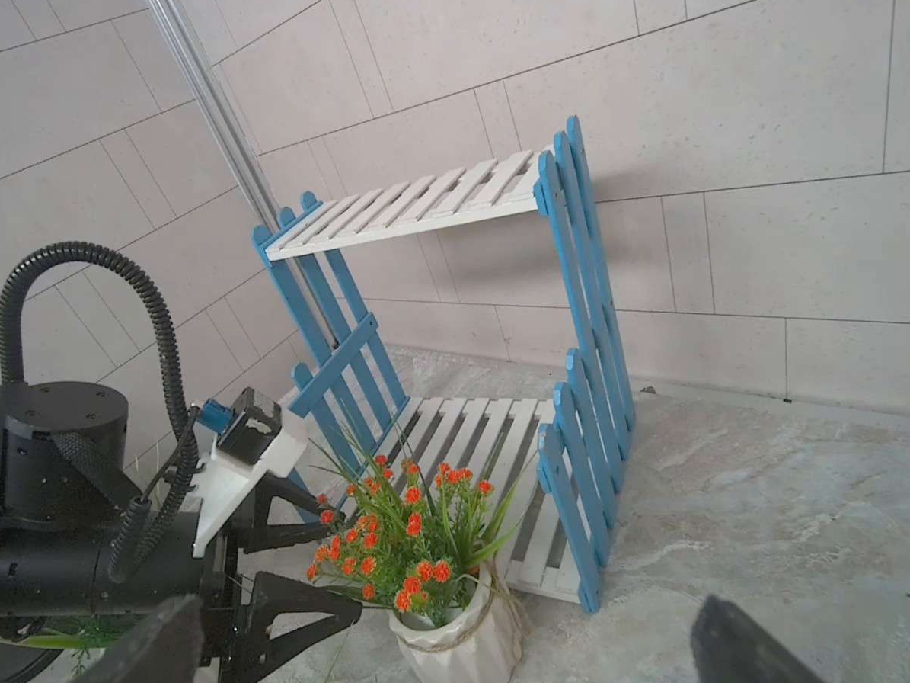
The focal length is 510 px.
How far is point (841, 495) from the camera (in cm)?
40.2
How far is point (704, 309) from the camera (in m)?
0.521
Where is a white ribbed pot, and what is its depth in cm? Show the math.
Position in the image: (460, 672)
Edges: (413, 669), (513, 617)
Size in the image = sqrt((513 - 413)^2 + (669 - 617)^2) = 113 px
Real size: about 7.9 cm
Distance from the camera = focal length * real size / size in the image = 510 * 7.9 / 113 = 35.7 cm
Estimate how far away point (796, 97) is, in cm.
38.8
